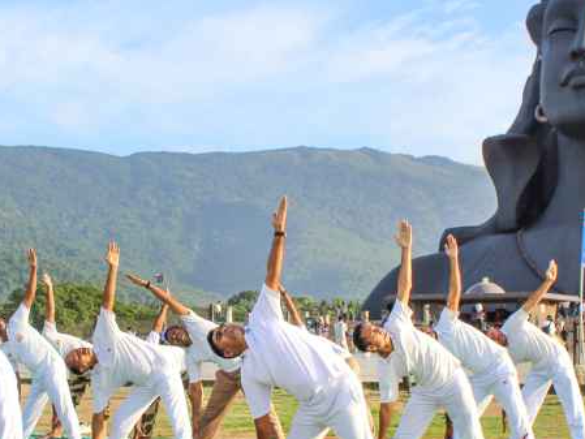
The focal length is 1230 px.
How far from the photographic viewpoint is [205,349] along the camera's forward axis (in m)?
14.3

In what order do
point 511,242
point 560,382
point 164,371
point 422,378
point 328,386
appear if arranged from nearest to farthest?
point 328,386 < point 422,378 < point 164,371 < point 560,382 < point 511,242

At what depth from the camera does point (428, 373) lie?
10.2 m

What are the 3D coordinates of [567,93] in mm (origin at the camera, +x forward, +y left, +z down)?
(43837, -9643, -4436)

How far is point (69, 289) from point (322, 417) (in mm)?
71238

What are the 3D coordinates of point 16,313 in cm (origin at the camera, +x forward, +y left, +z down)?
(1396, 318, 108)

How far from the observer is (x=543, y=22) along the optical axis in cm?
4526

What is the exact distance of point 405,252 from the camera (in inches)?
375

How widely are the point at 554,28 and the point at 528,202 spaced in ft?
24.5

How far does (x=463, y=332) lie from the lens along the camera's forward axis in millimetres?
12455

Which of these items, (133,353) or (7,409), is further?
(133,353)

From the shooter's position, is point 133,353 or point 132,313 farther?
point 132,313

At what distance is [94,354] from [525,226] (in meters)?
38.5

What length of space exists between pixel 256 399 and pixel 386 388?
7.79 feet

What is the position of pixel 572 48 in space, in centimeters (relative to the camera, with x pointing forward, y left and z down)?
(4301, -963, -588)

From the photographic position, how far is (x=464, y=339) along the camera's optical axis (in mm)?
12439

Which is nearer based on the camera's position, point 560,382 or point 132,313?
point 560,382

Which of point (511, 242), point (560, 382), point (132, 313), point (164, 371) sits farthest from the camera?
point (132, 313)

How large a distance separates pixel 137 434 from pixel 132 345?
4889mm

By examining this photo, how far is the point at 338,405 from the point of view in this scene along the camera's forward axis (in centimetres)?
836

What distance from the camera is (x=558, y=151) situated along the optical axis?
4781cm

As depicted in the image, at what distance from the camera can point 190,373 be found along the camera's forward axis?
49.7 feet

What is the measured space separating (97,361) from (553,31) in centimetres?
3561
